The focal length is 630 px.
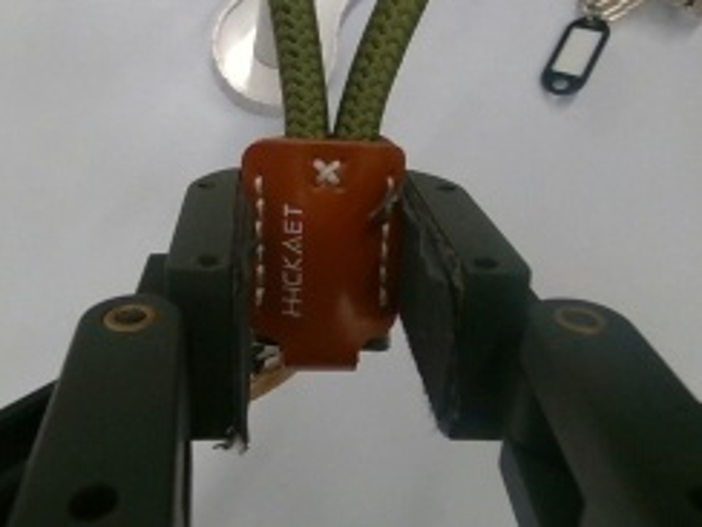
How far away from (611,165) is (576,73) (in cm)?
5.0

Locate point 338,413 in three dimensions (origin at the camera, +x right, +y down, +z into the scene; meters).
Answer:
(-0.007, 0.069, 0.292)

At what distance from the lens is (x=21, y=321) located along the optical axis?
0.264 m

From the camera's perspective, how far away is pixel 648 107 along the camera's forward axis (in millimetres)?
338

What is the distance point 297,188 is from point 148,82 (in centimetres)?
21.6

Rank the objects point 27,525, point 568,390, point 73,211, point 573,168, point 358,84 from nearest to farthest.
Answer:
point 27,525, point 568,390, point 358,84, point 73,211, point 573,168

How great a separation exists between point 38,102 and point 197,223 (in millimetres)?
230

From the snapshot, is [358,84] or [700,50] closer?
[358,84]

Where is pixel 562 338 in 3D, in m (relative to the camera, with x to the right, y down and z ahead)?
(0.025, 0.009, 0.077)

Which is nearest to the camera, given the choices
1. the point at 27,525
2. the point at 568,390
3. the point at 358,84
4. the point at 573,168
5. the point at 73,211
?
the point at 27,525

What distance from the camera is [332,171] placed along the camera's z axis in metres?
0.098

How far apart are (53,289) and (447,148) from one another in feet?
0.649

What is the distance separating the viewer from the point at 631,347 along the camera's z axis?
3.01 inches

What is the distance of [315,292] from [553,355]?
4.2cm

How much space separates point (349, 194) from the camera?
0.327ft

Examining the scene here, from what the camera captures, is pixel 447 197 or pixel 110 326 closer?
pixel 110 326

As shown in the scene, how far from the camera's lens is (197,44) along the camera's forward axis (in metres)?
0.289

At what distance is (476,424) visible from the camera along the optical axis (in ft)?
0.288

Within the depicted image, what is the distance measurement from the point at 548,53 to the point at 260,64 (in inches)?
5.91

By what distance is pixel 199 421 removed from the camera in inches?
3.23

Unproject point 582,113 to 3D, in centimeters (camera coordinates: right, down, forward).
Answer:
(11.7, -7.7, 33.0)

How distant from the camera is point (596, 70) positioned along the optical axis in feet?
1.092
